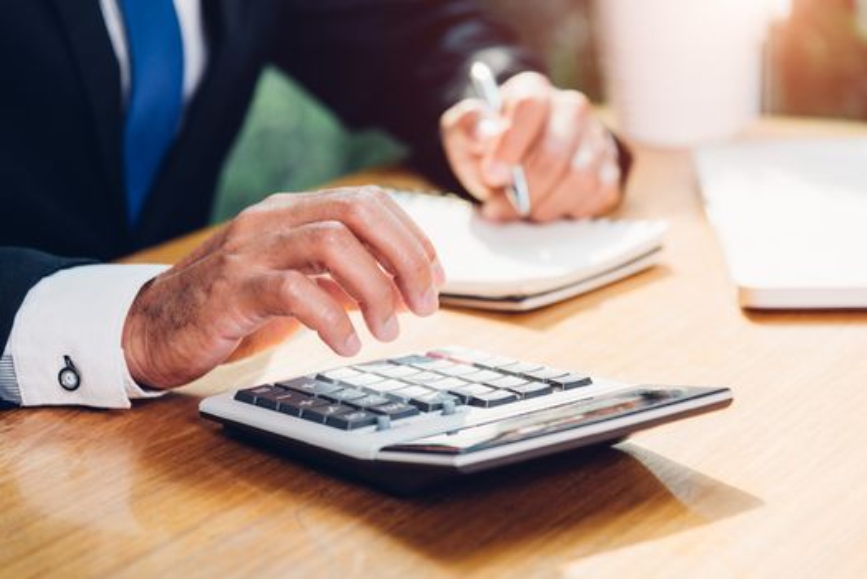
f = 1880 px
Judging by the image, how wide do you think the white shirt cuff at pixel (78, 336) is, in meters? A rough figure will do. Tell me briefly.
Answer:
Probably around 0.07 m.
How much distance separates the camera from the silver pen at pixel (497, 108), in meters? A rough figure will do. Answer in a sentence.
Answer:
Its depth is about 1.09 m.
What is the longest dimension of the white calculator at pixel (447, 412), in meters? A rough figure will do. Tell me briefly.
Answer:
Probably 0.20 m.
